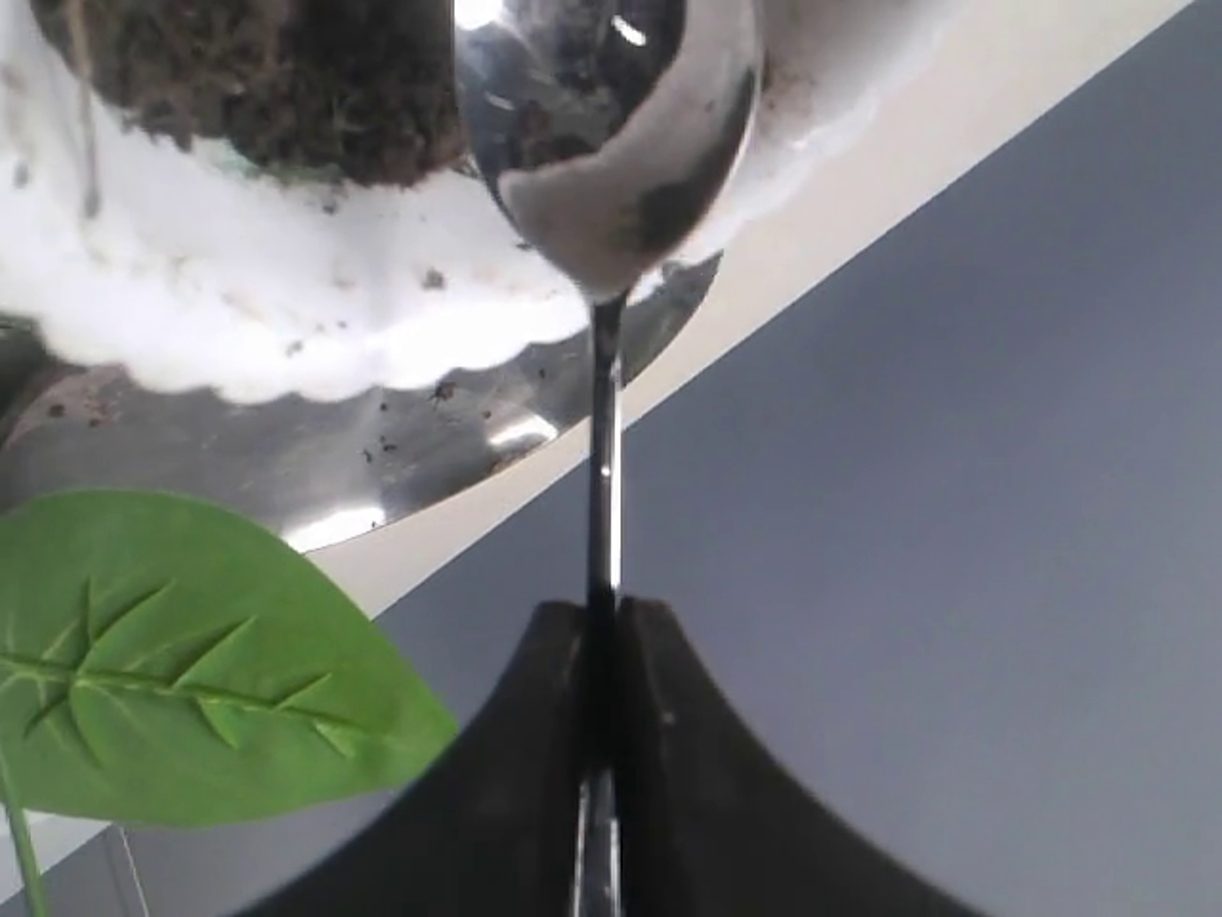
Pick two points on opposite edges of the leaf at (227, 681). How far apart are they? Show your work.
Real size ≈ 7.1 cm
Edge pixels: (227, 511), (227, 822)
Apparent size = 822 - 511 = 311 px
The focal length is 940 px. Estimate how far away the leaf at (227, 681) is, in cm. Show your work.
Distance from the camera = focal length · real size / apparent size = 940 · 7.1 / 311 = 21.5 cm
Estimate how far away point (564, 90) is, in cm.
11.9
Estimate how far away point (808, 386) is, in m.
0.840
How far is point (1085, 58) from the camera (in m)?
0.421
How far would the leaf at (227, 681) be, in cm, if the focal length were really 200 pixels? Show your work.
Distance from the camera = focal length · real size / apparent size = 200 · 7.1 / 311 = 4.6 cm
